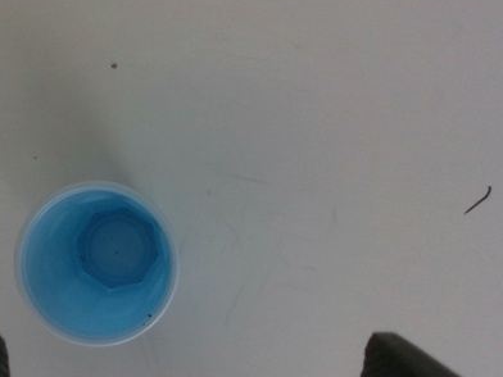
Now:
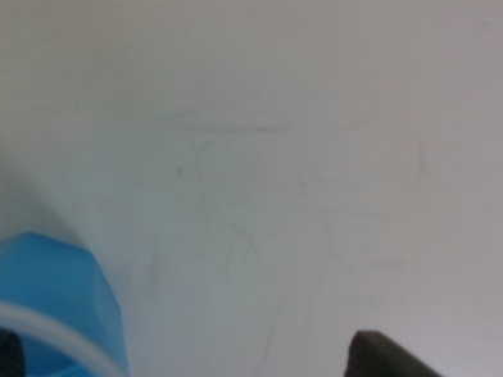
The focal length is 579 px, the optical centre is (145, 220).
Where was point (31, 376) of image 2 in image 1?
[110, 286]
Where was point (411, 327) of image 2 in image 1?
[316, 311]
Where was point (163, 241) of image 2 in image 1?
[194, 232]
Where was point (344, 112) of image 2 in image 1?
[297, 187]
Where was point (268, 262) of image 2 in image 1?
[246, 255]
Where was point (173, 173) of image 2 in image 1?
[207, 198]
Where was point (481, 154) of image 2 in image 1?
[364, 225]
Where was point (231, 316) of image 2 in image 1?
[221, 280]
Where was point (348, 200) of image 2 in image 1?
[292, 232]
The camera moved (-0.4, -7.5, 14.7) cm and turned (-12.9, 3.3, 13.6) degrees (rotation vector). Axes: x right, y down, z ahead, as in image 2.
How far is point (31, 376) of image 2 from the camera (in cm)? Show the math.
In image 1: (110, 286)
Lens distortion: small
Corrected for the turn = (110, 286) rotated by (12.9, -3.3, -13.6) degrees = (78, 167)
Parallax in y = 167 - 376 = -209 px
Pixels from centre = 167 - 220 = -53 px
Depth = (focal length * move down - pixels from centre * move ahead) / parallax = (579 * (-7.5) - (-53) * 14.7) / (-209) = (-4342.5 - (-779.1)) / (-209) = -3563.4 / (-209) = 17.0 cm
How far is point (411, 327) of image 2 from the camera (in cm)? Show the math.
In image 1: (316, 311)
Lens distortion: small
Corrected for the turn = (316, 311) rotated by (12.9, -3.3, -13.6) degrees = (281, 143)
Parallax in y = 143 - 327 = -184 px
Pixels from centre = 143 - 220 = -77 px
Depth = (focal length * move down - pixels from centre * move ahead) / parallax = (579 * (-7.5) - (-77) * 14.7) / (-184) = (-4342.5 - (-1131.9)) / (-184) = -3210.6 / (-184) = 17.4 cm
